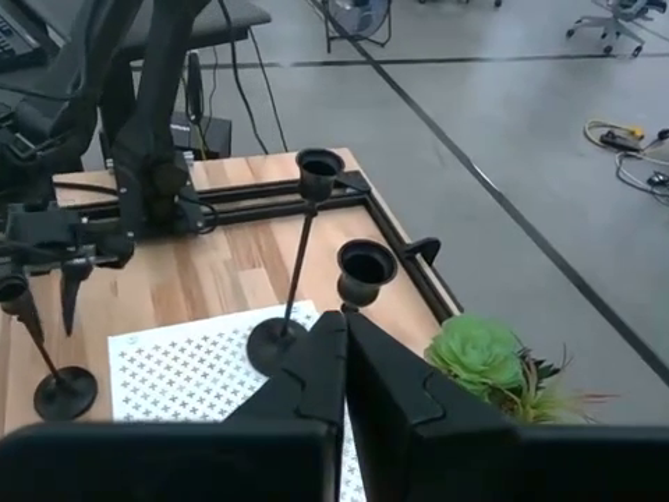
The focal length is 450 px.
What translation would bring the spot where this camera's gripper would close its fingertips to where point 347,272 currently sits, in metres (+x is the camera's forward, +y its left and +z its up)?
(0.134, -0.004, 0.008)

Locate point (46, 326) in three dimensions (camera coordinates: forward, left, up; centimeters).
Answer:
(57.5, 38.5, -10.2)

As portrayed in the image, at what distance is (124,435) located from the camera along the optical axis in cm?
3.3

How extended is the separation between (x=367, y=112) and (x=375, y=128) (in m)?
0.20

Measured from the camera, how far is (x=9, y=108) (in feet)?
1.45

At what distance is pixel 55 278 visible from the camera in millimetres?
629

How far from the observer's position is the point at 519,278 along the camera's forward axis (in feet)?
6.93

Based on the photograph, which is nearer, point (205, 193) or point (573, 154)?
point (205, 193)

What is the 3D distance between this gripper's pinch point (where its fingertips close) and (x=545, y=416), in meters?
0.42

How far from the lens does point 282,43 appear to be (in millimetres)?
3556

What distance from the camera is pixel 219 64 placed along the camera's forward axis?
3.19 meters

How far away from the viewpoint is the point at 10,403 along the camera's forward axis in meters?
0.50

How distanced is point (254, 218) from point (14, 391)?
43.1 centimetres

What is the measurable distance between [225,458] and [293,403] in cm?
2.9

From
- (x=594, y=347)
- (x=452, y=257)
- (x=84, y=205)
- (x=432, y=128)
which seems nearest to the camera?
(x=84, y=205)

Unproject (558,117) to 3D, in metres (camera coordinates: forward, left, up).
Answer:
(3.349, -1.592, 0.952)

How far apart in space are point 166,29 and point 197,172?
0.33 meters

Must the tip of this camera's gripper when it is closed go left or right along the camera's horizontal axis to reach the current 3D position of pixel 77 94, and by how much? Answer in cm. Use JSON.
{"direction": "left", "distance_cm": 26.8}

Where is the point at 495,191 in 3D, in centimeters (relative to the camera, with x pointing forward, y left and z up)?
(256.2, -88.0, 32.6)

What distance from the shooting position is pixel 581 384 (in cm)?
176.2

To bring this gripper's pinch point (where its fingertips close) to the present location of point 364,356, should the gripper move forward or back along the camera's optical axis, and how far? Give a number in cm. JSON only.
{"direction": "back", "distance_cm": 2.9}

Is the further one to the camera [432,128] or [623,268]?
[432,128]

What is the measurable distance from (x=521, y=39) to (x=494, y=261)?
10.650 feet

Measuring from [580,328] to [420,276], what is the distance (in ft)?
4.99

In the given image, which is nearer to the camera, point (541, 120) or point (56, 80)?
point (56, 80)

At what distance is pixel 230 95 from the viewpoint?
2928mm

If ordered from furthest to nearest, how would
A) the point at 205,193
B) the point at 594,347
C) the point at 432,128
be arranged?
the point at 432,128 > the point at 594,347 > the point at 205,193
